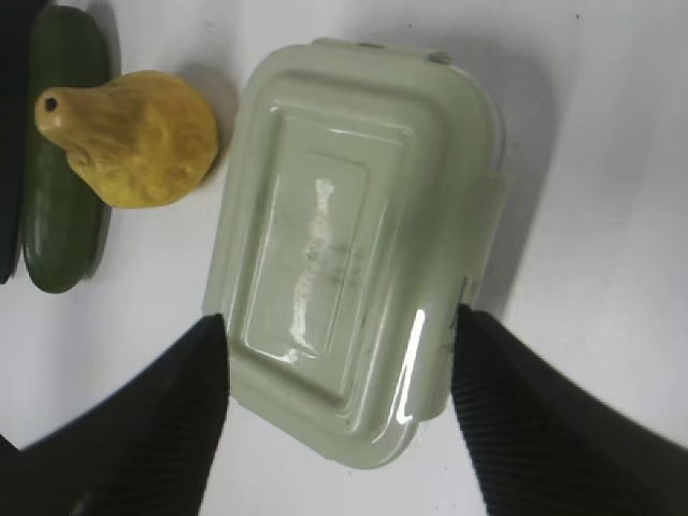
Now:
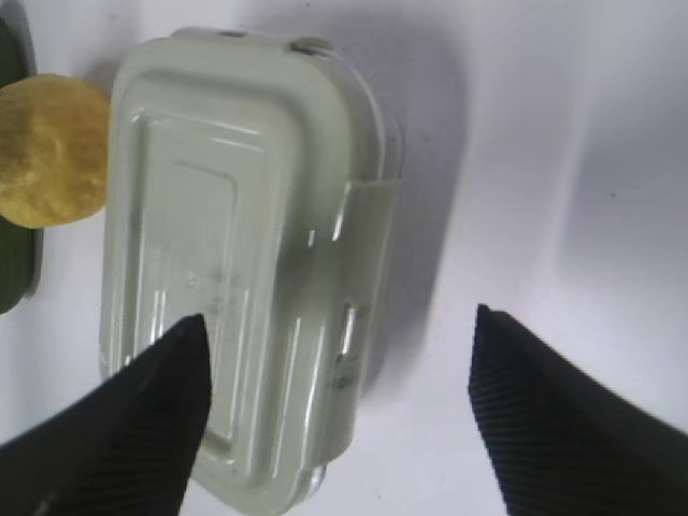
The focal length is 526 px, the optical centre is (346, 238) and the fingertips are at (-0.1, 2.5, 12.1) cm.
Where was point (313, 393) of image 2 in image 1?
[428, 354]
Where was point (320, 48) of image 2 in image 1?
[448, 61]
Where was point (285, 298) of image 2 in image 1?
[410, 268]
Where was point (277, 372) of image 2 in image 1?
[397, 333]
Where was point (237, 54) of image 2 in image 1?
[381, 62]
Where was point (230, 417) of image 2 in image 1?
[343, 376]
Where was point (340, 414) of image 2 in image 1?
[446, 375]
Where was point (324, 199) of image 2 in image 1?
[455, 185]
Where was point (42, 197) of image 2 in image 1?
[141, 180]
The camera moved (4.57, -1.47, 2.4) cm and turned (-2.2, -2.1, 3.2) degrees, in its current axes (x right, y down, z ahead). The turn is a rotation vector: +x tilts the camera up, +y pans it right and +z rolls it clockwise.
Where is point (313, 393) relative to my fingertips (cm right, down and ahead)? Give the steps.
Match in image 1: (428, 354)
Lens distortion: small
With the camera's turn undone = (428, 354) rotated by (2.2, 2.1, -3.2) degrees = (453, 328)
Disparity in x = 453 - 313 = 140 px
Pixels from centre = 453 - 346 = 107 px
Depth = (focal length * move right - pixels from centre * move ahead) / disparity = (526 * 4.57 - 107 * 2.4) / 140 = (2403.82 - 256.8) / 140 = 2147.02 / 140 = 15.3 cm
Right of the camera = (x - centre x) * depth / focal length = (313 - 346) * 15.3 / 526 = -1.0 cm
Down from the camera = (y - centre y) * depth / focal length = (393 - 238) * 15.3 / 526 = 4.5 cm
Offset = (right, down, depth) - fingertips = (-1.0, 4.5, 15.3) - (-0.1, 2.5, 12.1) = (-0.9, 2.0, 3.2) cm
Between the fingers? no
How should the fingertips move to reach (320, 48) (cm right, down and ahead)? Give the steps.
Match in image 1: (448, 61)
Lens distortion: small
With the camera's turn undone = (448, 61) rotated by (2.2, 2.1, -3.2) degrees = (459, 31)
Disparity in x = 459 - 320 = 139 px
Pixels from centre = 459 - 346 = 113 px
Depth = (focal length * move right - pixels from centre * move ahead) / disparity = (526 * 4.57 - 113 * 2.4) / 139 = (2403.82 - 271.2) / 139 = 2132.62 / 139 = 15.3 cm
Right of the camera = (x - centre x) * depth / focal length = (320 - 346) * 15.3 / 526 = -0.8 cm
Down from the camera = (y - centre y) * depth / focal length = (48 - 238) * 15.3 / 526 = -5.5 cm
Offset = (right, down, depth) - fingertips = (-0.8, -5.5, 15.3) - (-0.1, 2.5, 12.1) = (-0.7, -8.0, 3.2) cm
Between the fingers? no
